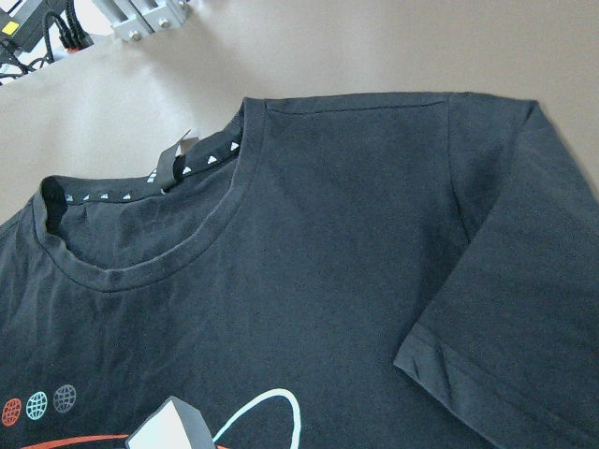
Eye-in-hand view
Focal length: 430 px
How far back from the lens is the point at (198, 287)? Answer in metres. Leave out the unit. 0.282
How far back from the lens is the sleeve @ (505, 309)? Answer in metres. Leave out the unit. 0.207
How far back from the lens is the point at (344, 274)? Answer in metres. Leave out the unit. 0.253
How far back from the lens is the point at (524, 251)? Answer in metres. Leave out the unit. 0.212
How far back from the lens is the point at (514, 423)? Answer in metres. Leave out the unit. 0.189
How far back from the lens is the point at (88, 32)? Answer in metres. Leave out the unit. 0.542
